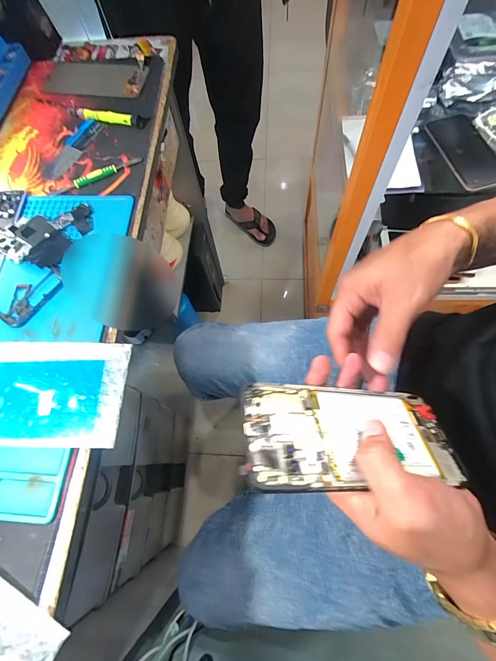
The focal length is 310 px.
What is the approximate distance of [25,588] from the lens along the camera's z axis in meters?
0.24

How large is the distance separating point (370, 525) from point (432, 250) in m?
0.19

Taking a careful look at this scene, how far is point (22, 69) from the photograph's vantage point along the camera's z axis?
18.11 inches

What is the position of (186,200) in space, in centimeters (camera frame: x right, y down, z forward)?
(-15.0, -31.5, 76.1)

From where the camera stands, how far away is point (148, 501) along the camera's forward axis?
2.161 ft

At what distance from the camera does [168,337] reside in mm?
1090

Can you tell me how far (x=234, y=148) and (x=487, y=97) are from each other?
638mm

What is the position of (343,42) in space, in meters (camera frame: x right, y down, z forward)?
(0.223, -0.673, 0.732)

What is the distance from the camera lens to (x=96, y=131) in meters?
0.42

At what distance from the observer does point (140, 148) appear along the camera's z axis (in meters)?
0.41

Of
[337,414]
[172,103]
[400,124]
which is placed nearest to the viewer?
[337,414]

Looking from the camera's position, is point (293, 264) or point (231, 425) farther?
point (293, 264)

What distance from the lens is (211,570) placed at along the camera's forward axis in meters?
0.44

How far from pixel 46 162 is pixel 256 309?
31.41 inches

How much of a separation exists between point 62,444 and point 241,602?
330 millimetres

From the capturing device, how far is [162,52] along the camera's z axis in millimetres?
478

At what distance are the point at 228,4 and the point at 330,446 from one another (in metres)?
0.77

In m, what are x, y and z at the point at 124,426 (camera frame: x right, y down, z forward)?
(-0.226, 0.176, 0.573)

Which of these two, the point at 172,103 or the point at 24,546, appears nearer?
the point at 24,546

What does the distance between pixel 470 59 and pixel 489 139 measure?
13.6 cm

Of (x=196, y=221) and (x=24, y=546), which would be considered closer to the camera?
(x=24, y=546)

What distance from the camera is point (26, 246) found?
34.7cm

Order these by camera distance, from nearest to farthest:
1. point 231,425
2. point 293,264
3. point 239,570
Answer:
1. point 239,570
2. point 231,425
3. point 293,264
